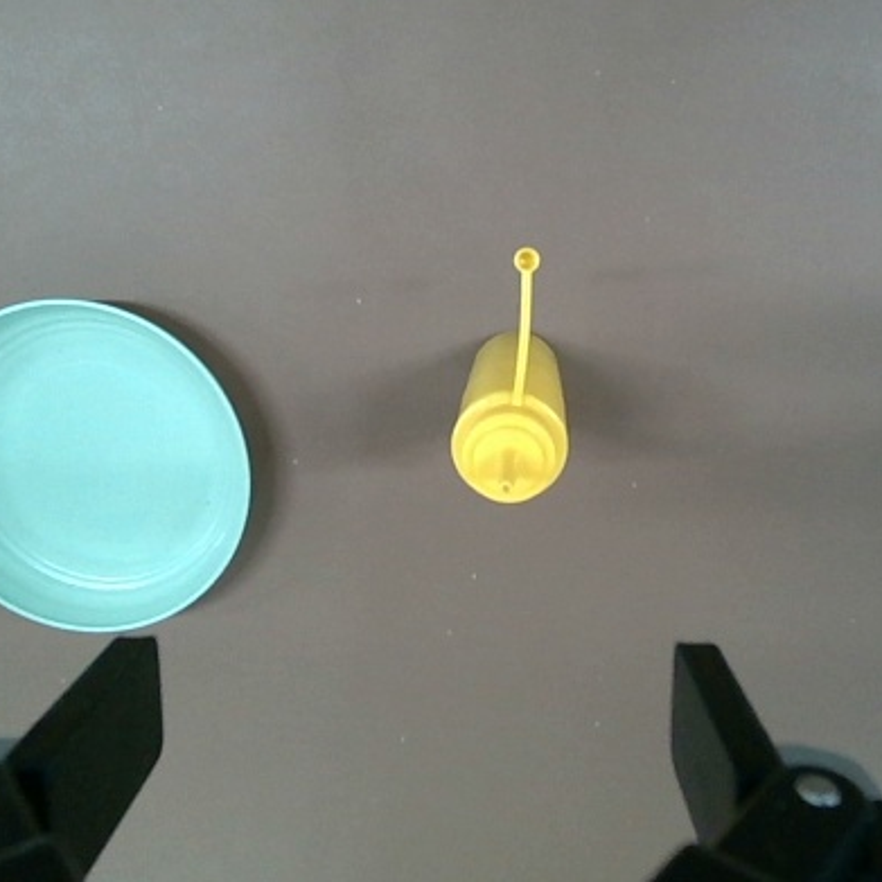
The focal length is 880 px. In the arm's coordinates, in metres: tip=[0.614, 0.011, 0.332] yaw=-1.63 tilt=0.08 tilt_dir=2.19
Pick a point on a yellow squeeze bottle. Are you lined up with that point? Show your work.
Yellow squeeze bottle: pixel (508, 441)
Going straight down, the gripper lands at: (478, 415)
Gap right in the image ≈ 0.013 m
Gap up in the image ≈ -0.009 m
Image right, in the arm's axes = (cos(yaw), sin(yaw)) = (cos(-1.63), sin(-1.63)) = (-0.059, -0.998)
Image up, in the arm's axes = (-sin(yaw), cos(yaw)) = (0.998, -0.059)
Move = gap right × image right + gap up × image up = 0.013 × (-0.059, -0.998) + (-0.009) × (0.998, -0.059) = (-0.010, -0.012) m
New position = tip + move = (0.614, 0.011) + (-0.010, -0.012) = (0.604, -0.001) m
Distance to move = √((-0.010)² + (-0.012)²) = 0.016 m
Lined up (within 0.02 m)? 0.016 < 0.02, so yes
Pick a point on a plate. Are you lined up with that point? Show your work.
Plate: pixel (77, 447)
Going straight down, the gripper lands at: (478, 415)
Gap right in the image ≈ -0.244 m
Gap up in the image ≈ -0.057 m
Image right, in the arm's axes = (cos(yaw), sin(yaw)) = (cos(-1.63), sin(-1.63)) = (-0.059, -0.998)
Image up, in the arm's axes = (-sin(yaw), cos(yaw)) = (0.998, -0.059)
Move = gap right × image right + gap up × image up = -0.244 × (-0.059, -0.998) + (-0.057) × (0.998, -0.059) = (-0.042, 0.247) m
New position = tip + move = (0.614, 0.011) + (-0.042, 0.247) = (0.572, 0.258) m
Distance to move = √((-0.042)² + 0.247²) = 0.251 m
Lined up (within 0.02 m)? 0.251 ≥ 0.02, so no
